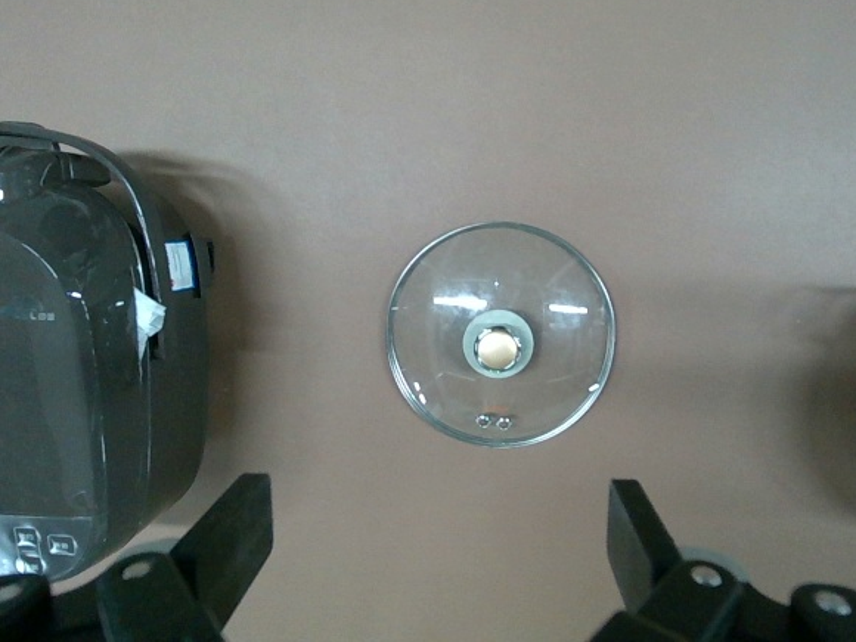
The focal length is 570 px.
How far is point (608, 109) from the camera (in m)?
0.576
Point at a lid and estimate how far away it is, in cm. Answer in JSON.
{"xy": [504, 328], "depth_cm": 58.8}
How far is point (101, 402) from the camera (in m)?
0.453
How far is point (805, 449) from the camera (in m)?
0.596
